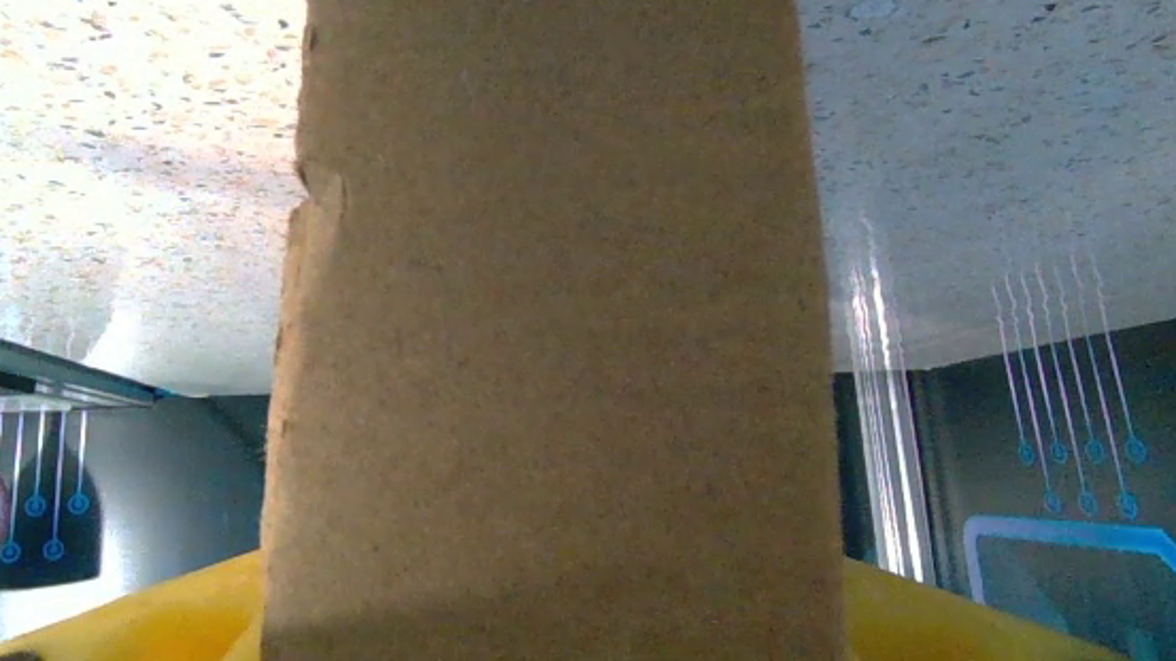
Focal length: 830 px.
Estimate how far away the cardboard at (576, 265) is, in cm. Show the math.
Real span ≈ 4.0 cm
Edge pixels: (288, 265), (824, 265)
Span in the image = 824 − 288 = 536 px
Distance from the camera = focal length × real span ÷ span in the image = 830 × 4.0 ÷ 536 = 6.2 cm
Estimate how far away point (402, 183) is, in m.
0.06
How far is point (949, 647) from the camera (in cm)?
7.0
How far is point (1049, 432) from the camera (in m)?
0.66
